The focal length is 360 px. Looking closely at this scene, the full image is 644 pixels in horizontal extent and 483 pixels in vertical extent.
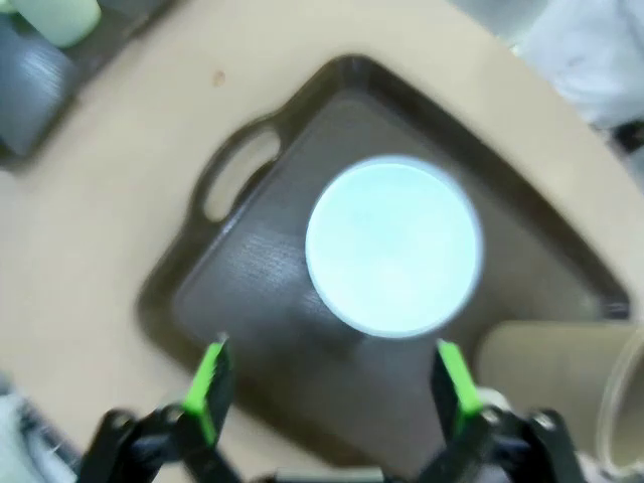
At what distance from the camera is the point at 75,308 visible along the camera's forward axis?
259 millimetres

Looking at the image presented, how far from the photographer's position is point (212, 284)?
0.877 ft

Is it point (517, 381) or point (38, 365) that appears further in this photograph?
point (38, 365)

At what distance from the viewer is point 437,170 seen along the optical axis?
289 mm

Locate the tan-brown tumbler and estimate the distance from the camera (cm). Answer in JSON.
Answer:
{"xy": [564, 386], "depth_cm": 15.7}

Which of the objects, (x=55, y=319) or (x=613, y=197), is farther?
(x=613, y=197)

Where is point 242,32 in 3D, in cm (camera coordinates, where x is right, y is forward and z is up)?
(-7.6, 29.1, 20.4)

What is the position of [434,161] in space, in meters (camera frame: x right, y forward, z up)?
(0.093, 0.290, 0.075)

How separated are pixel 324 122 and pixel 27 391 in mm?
374

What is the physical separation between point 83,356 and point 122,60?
0.28 meters

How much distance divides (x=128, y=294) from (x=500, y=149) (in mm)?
349

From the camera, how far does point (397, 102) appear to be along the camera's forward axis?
284mm

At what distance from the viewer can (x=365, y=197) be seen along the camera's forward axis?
0.746 feet

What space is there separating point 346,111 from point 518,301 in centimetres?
22.1

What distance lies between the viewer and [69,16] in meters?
0.24

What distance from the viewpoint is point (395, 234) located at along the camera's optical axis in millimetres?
227

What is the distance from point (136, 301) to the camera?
23.8 centimetres
